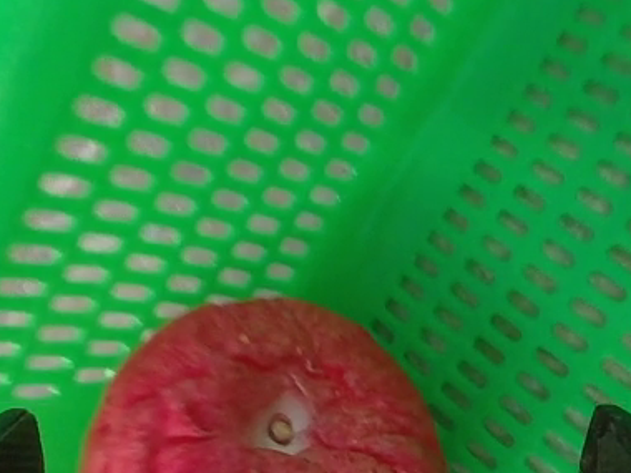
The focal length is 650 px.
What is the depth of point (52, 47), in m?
0.10
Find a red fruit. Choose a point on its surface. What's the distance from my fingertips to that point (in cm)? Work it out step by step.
Where the fingertips would meet: pixel (310, 442), depth ≈ 9.5 cm
Red fruit: pixel (266, 453), depth ≈ 10.7 cm
Forward = object depth - fingertip depth = 10.7 - 9.5 = 1.2 cm
Right of the fingertips ≈ -0.7 cm
Down from the fingertips ≈ 0.6 cm
Straight-line distance = √(forward² + right² + down²) = √(1.2² + (-0.7)² + 0.6²) = 1.5 cm
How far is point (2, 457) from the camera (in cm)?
8.3
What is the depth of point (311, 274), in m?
0.16
